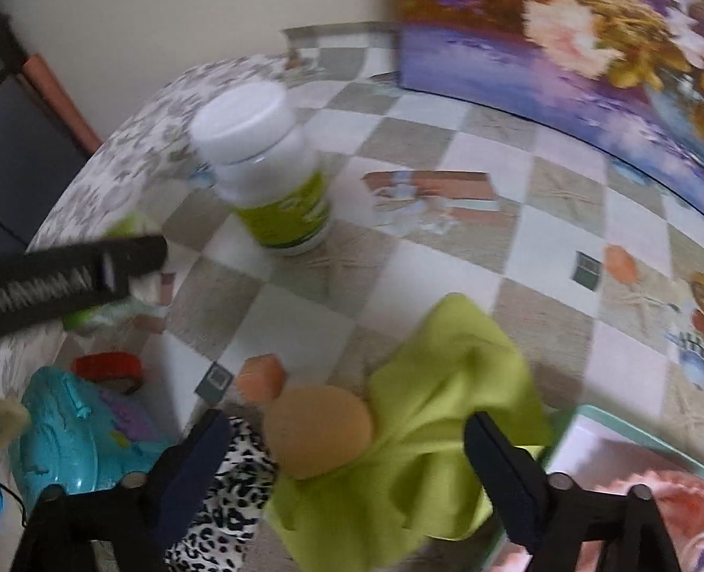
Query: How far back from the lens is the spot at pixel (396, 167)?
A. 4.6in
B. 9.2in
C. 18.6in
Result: B
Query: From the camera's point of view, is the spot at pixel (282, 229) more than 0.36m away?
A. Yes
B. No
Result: B
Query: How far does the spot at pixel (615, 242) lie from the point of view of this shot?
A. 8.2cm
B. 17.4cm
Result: B
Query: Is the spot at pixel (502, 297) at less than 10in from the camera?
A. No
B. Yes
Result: B
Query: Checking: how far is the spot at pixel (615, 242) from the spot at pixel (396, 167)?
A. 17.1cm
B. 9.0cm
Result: A
